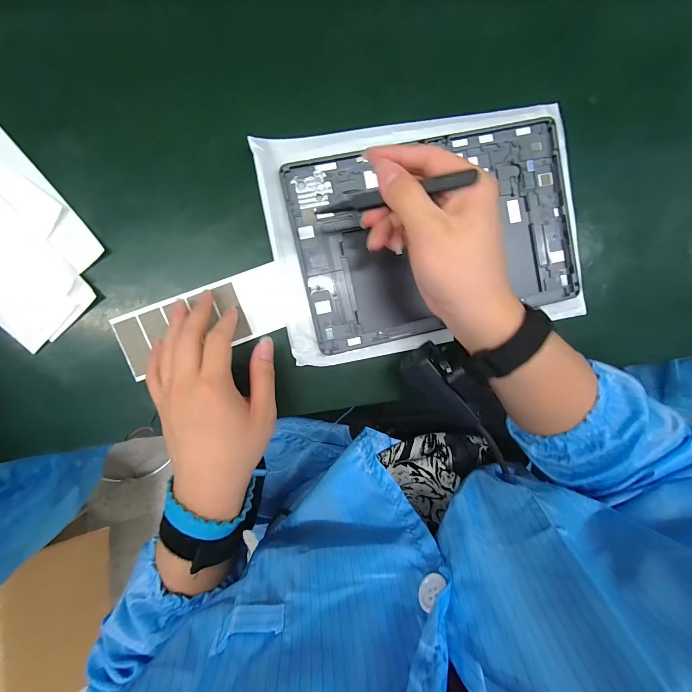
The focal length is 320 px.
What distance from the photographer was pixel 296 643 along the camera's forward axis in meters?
0.170

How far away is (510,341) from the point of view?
0.692 ft

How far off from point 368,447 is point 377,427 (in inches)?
4.51

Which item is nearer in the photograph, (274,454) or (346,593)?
(346,593)

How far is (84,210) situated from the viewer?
0.267m

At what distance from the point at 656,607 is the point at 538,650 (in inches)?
2.71

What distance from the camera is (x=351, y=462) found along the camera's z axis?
29.8 centimetres

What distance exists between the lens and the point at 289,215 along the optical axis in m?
0.276

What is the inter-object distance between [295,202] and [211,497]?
0.246 m

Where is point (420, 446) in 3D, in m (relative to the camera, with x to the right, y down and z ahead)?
(0.080, 0.108, 0.342)

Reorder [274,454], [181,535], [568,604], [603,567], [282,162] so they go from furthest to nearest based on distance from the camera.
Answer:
[274,454], [282,162], [181,535], [603,567], [568,604]

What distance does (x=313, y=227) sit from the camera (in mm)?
280

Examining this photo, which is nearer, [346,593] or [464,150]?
[346,593]

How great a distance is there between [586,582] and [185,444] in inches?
10.02

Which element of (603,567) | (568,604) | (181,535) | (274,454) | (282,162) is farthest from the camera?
(274,454)

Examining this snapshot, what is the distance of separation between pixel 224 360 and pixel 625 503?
1.024 feet

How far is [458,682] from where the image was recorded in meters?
0.146

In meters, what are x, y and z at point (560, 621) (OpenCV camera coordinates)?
(0.108, 0.139, 0.160)

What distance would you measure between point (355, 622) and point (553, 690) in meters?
0.094

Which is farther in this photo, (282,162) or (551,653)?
(282,162)

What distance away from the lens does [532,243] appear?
303mm

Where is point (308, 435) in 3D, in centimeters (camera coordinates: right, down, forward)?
(-4.8, 11.5, 40.8)

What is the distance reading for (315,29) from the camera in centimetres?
29.3
